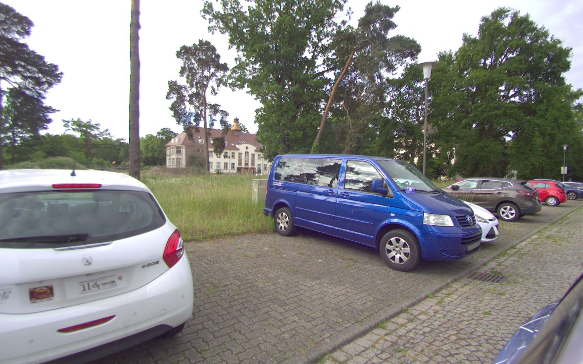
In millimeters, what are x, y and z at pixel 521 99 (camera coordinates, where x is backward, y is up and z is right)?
(-47013, 11845, 36415)

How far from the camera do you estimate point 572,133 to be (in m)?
64.7

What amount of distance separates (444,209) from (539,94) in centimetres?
5085

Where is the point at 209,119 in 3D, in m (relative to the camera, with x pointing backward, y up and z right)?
(-50.06, 9.40, -13.06)

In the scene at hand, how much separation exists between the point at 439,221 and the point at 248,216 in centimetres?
487

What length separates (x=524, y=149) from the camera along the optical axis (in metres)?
42.3

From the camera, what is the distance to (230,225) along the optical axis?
724 cm

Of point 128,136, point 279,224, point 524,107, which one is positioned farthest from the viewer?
point 524,107

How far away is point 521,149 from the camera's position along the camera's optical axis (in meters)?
43.1

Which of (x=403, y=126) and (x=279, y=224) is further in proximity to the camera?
(x=403, y=126)

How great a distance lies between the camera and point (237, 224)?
7.43m

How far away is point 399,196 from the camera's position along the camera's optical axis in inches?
201

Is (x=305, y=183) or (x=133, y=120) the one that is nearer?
(x=305, y=183)

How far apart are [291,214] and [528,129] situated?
157 ft

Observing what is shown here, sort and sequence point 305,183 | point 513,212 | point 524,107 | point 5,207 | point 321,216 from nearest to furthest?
point 5,207 → point 321,216 → point 305,183 → point 513,212 → point 524,107

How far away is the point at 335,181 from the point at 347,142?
1134 inches

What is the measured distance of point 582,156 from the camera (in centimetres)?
7295

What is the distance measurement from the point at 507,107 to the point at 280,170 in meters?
46.6

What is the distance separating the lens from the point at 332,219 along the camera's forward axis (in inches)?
241

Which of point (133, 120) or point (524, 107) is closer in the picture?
point (133, 120)

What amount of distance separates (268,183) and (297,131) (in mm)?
29118

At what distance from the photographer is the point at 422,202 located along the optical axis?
4894 mm

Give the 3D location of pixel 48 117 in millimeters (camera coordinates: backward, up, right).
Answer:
(-36855, 7158, -29278)
